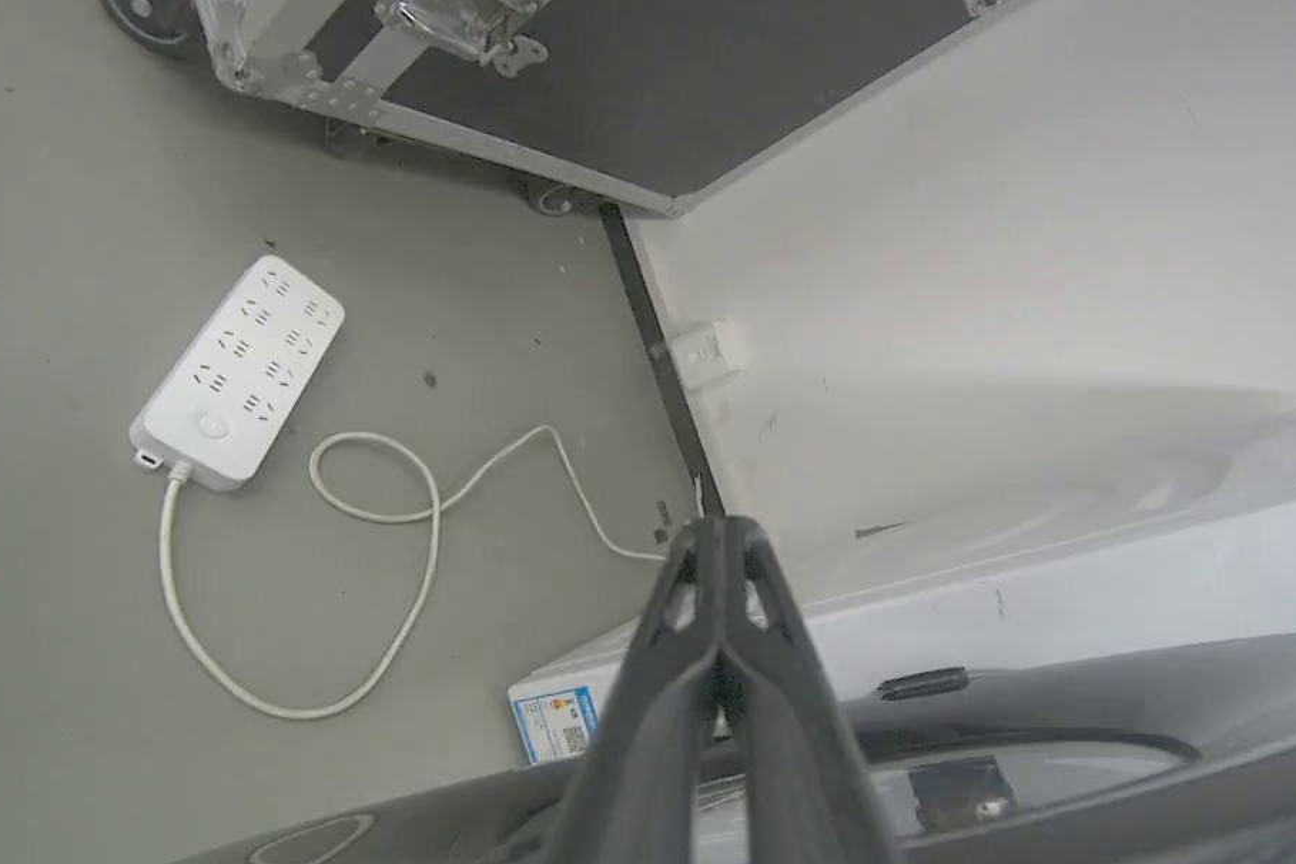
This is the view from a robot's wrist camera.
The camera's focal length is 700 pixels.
The power strip located at <224, 399> — how wide is it in reality? I'd say 10cm.
